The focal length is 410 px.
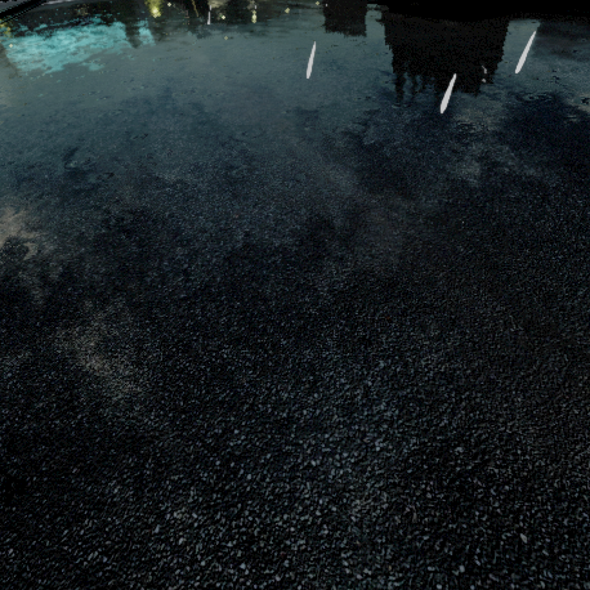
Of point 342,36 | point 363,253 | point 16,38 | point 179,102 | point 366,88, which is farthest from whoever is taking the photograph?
point 16,38

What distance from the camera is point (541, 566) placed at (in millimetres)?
972

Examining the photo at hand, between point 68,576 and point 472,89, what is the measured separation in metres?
4.31

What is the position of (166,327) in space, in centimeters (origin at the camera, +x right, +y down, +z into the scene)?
(-53, 13, 175)

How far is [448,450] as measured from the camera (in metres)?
1.20

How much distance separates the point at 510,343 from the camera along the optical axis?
4.80 ft

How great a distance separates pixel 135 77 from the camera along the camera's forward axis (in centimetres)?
570

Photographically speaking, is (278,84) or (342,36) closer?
(278,84)

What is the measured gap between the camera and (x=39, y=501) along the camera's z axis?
49.4 inches

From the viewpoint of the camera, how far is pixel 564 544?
1.00 metres

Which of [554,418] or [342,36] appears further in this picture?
[342,36]

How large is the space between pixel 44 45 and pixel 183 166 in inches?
375

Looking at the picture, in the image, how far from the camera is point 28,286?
211 cm

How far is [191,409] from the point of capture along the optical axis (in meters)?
1.43

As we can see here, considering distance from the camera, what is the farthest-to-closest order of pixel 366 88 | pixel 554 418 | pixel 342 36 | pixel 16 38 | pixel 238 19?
pixel 16 38 → pixel 238 19 → pixel 342 36 → pixel 366 88 → pixel 554 418

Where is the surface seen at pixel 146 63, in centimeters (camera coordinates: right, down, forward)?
(-234, -366, 645)

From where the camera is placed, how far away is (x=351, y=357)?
4.95ft

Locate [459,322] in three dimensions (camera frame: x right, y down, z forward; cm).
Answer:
(63, 10, 157)

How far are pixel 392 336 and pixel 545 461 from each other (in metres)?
0.61

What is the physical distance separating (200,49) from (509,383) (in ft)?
24.7

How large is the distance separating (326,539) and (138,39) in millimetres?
10401

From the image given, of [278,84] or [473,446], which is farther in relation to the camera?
[278,84]

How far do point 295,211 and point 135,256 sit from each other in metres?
0.90
